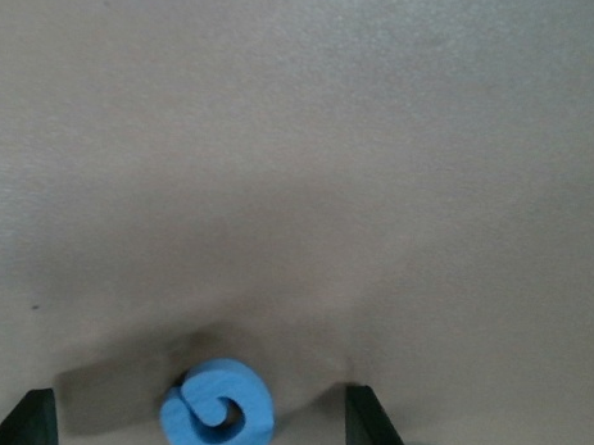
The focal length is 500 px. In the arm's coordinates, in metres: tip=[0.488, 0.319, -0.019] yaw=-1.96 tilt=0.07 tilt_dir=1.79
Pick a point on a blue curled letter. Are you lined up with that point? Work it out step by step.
Blue curled letter: pixel (217, 413)
Going straight down, the gripper lands at: (200, 396)
Error right in the image ≈ 0.008 m
Error up in the image ≈ 0.004 m
Image right, in the arm's axes = (cos(yaw), sin(yaw)) = (cos(-1.96), sin(-1.96)) = (-0.379, -0.925)
Image up, in the arm's axes = (-sin(yaw), cos(yaw)) = (0.925, -0.379)
Move = error right × image right + error up × image up = 0.008 × (-0.379, -0.925) + 0.004 × (0.925, -0.379) = (0.001, -0.009) m
Goal = tip + move = (0.488, 0.319) + (0.001, -0.009) = (0.489, 0.310) m
Length of the move = √(0.001² + (-0.009)²) = 0.009 m
Lined up (within 0.02 m)? 0.009 < 0.02, so yes
